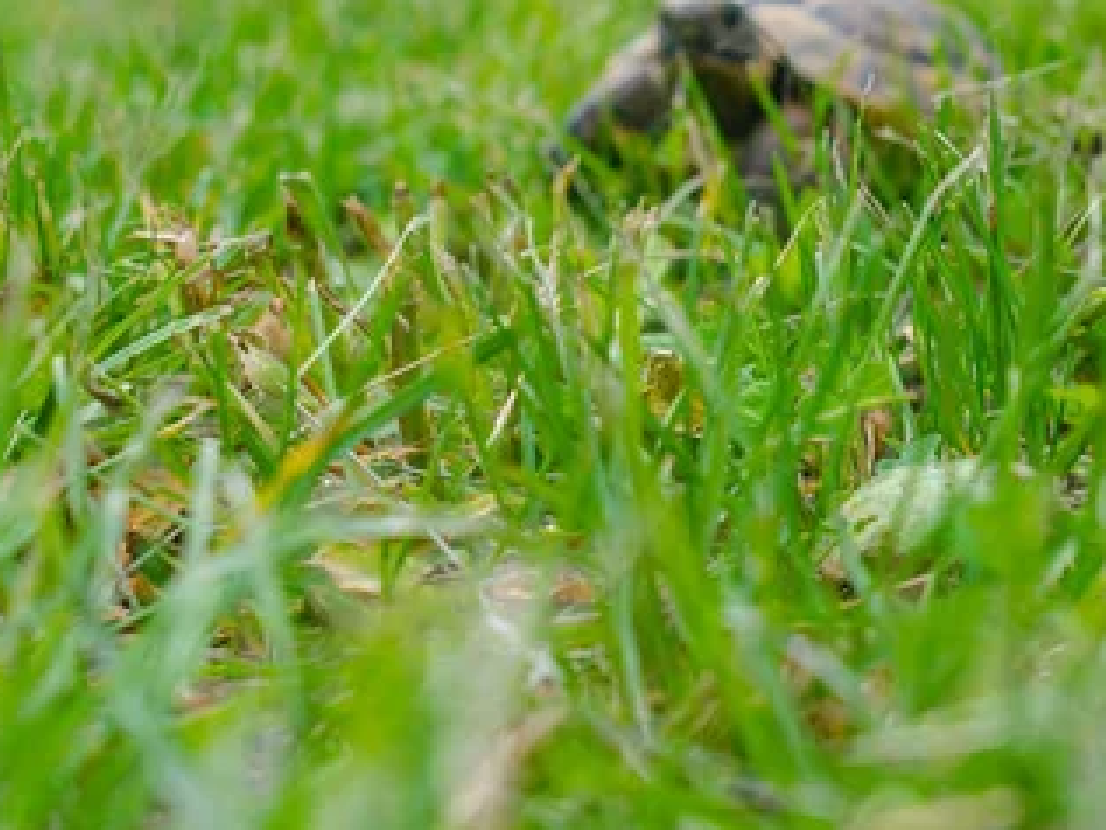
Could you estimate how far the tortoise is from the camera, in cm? 94.9 cm.
